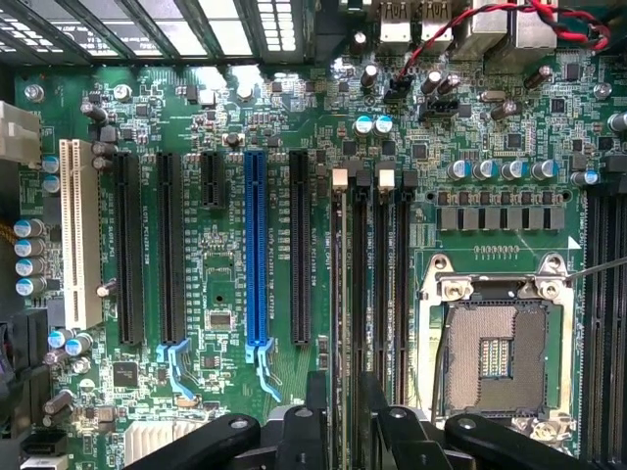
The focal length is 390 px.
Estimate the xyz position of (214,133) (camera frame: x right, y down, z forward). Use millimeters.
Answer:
(-47, -51, 184)

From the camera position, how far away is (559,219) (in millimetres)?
181

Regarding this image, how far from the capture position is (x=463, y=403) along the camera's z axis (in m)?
0.19

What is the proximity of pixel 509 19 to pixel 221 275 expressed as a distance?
0.17 meters

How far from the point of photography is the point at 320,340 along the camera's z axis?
0.618 ft

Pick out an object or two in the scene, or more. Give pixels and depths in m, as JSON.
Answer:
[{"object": "ram", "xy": [338, 294], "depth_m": 0.187}, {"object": "bare CPU socket", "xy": [495, 357], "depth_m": 0.188}]

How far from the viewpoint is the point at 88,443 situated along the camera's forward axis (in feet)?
0.62

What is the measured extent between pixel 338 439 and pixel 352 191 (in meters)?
0.12

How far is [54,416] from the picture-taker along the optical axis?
17.9 cm

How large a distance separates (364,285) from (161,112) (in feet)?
0.42

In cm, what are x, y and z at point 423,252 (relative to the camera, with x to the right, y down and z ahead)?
(5.4, 0.6, 18.7)

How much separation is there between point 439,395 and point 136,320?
151mm

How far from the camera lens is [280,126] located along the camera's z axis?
18.4 cm

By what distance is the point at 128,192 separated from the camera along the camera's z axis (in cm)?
17.9

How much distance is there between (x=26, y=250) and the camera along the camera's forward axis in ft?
0.58
